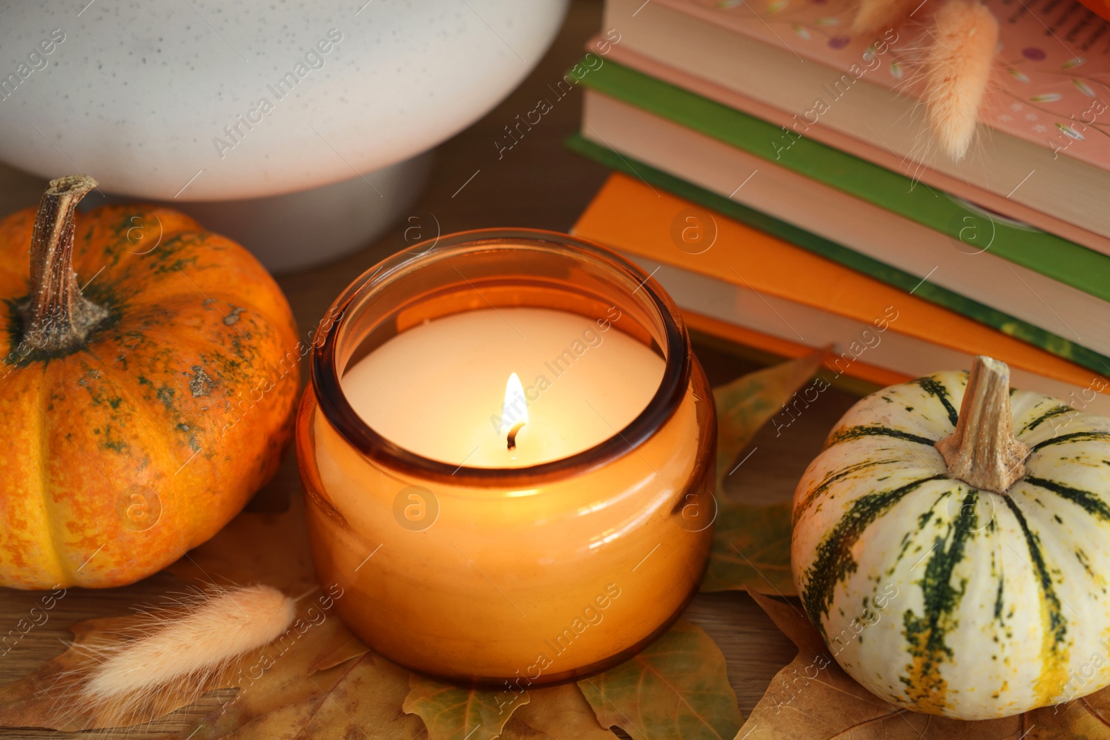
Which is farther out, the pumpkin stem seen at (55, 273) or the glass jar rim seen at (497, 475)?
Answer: The pumpkin stem.
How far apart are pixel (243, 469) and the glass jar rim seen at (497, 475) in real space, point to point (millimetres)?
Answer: Approximately 86 millimetres.
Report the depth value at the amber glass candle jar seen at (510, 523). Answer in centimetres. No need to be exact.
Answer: Approximately 31 centimetres.
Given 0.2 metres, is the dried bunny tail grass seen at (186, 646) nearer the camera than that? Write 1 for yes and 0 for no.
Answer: 0
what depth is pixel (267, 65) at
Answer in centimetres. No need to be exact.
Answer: Approximately 36 centimetres.
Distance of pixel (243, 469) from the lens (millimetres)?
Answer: Approximately 358 millimetres.
